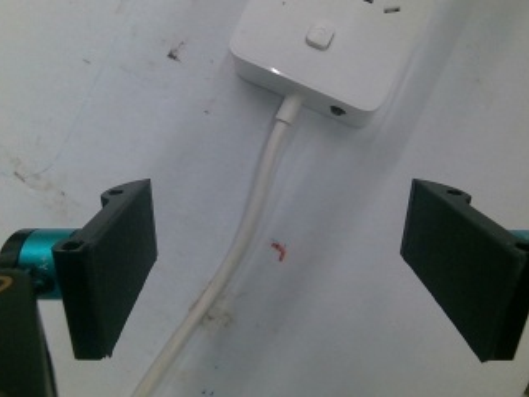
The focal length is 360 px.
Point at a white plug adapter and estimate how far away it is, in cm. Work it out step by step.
Pixel: (321, 48)
Edge pixels: (235, 62), (404, 62)
Apparent size = 404 − 235 = 169 px
Real size ≈ 8.6 cm
Distance = focal length × real size / apparent size = 360 × 8.6 / 169 = 18.3 cm
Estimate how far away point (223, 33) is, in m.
0.22
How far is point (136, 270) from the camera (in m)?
0.10
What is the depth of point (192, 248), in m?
0.21
